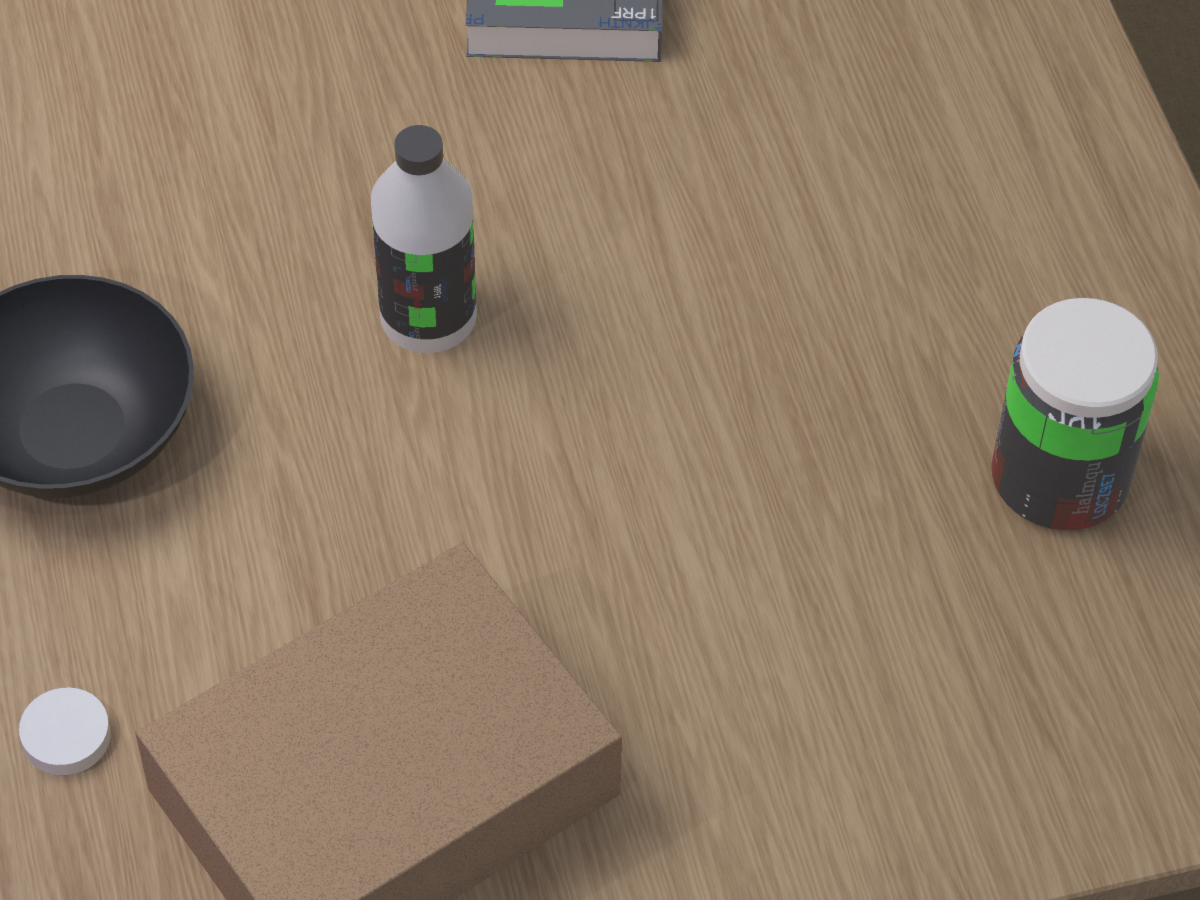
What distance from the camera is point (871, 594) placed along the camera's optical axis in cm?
193.8

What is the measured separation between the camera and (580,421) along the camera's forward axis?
2011 mm

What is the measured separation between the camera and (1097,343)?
188.0 cm

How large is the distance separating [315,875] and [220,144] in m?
0.61

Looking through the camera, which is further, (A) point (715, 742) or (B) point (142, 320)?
(B) point (142, 320)

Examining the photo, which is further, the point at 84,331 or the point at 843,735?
the point at 84,331

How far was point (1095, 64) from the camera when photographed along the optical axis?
219.2 cm

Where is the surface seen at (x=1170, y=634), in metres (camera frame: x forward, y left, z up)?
(1.924, -0.355, -0.115)

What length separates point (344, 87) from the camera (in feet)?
7.13

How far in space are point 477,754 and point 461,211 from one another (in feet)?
1.19

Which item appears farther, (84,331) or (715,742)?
(84,331)

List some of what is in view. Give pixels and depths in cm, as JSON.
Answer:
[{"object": "bottle", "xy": [424, 246], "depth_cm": 194.8}, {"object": "bowl", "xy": [86, 384], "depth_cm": 201.9}]

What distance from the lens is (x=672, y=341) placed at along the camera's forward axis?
2.05m

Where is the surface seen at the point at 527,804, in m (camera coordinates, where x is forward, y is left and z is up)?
(1.783, 0.042, -0.205)

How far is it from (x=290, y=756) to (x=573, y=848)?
0.18 metres

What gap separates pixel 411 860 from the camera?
1749 mm

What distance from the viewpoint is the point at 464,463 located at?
199.1 cm

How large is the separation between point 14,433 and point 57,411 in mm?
32
